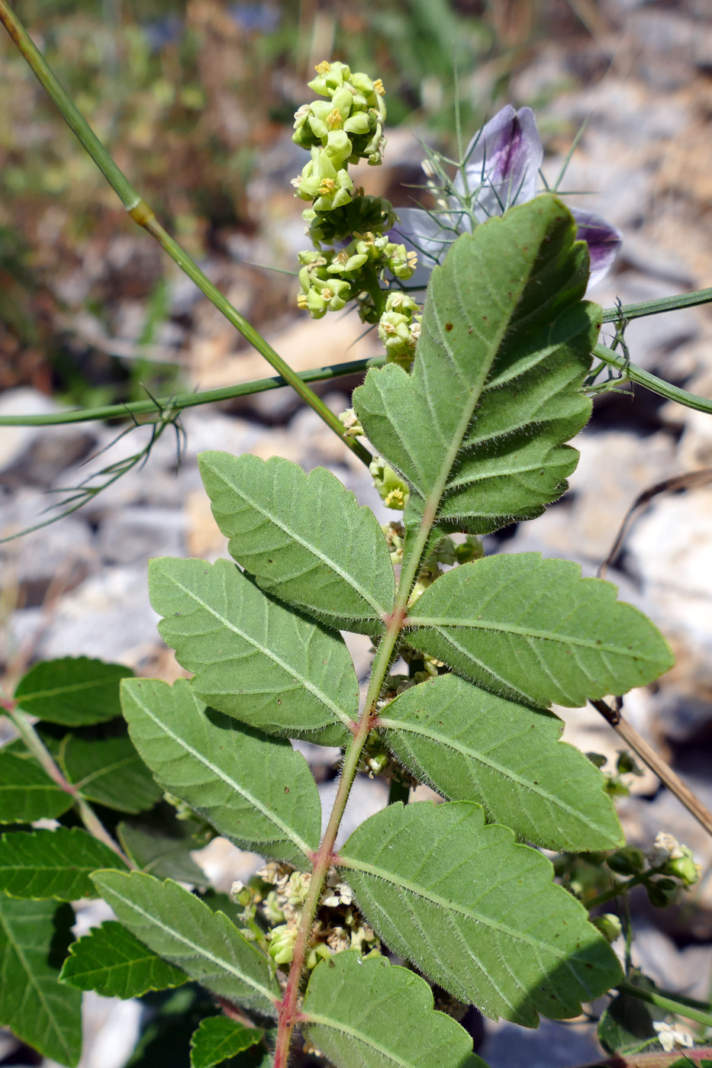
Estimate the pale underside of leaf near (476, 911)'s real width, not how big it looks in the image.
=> Probably around 1.9 centimetres.
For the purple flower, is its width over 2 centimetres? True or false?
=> True
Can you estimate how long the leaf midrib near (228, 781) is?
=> Roughly 3.2 centimetres at its longest.
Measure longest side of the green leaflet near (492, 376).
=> It's about 4.1 centimetres long.
